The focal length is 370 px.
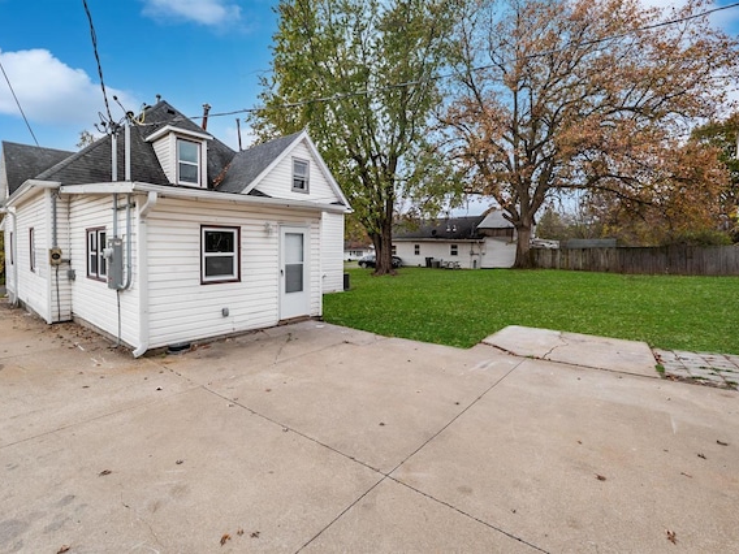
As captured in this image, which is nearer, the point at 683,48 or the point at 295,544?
the point at 295,544

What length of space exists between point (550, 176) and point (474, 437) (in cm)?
2327

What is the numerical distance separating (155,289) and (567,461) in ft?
18.9

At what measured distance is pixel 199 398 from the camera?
4135mm

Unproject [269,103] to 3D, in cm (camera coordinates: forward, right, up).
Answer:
(1790, -487, 843)

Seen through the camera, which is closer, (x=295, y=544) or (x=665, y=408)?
(x=295, y=544)

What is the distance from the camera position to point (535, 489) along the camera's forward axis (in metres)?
2.67

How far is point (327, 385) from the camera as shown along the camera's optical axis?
4624 mm

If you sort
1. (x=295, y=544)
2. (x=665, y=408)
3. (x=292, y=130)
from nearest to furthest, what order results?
(x=295, y=544) < (x=665, y=408) < (x=292, y=130)

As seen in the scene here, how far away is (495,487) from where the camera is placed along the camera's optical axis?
2684mm

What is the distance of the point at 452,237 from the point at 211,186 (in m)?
26.3

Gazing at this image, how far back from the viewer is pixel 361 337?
23.3 feet

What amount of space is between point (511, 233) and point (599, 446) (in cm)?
3043

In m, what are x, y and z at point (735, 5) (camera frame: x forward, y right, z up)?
(5.51, 5.15, 3.83)

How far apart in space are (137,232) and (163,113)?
282 inches

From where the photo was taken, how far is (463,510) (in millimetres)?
2430

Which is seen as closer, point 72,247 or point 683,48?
point 72,247

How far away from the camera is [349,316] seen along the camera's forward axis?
30.4 feet

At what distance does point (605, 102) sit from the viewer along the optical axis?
20641 millimetres

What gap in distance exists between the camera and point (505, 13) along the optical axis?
20.7 m

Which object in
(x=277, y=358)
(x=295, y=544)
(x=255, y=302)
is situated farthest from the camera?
(x=255, y=302)

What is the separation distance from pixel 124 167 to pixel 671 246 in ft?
87.4

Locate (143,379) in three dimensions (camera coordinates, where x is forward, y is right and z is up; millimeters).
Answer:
(4720, -2947, -1330)
